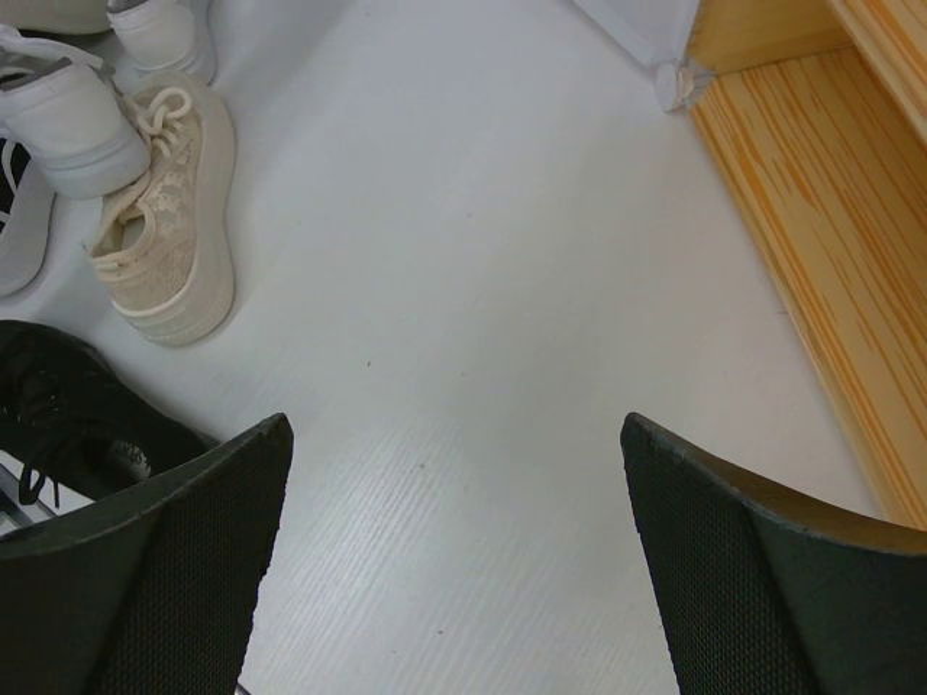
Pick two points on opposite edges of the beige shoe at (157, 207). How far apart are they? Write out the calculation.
True size ≈ 8.8 cm
Opposite edges: (104, 207), (227, 208)
Size in the image = √((227 - 104)² + (208 - 207)²) = 123 px
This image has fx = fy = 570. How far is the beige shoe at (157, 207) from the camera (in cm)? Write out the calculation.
Distance = focal length · true size / size in the image = 570 · 8.8 / 123 = 40.8 cm
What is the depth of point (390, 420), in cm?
38.2
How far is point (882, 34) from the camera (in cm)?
25.6
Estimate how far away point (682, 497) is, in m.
0.108
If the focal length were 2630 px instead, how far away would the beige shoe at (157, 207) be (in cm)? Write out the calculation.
Distance = focal length · true size / size in the image = 2630 · 8.8 / 123 = 188.2 cm
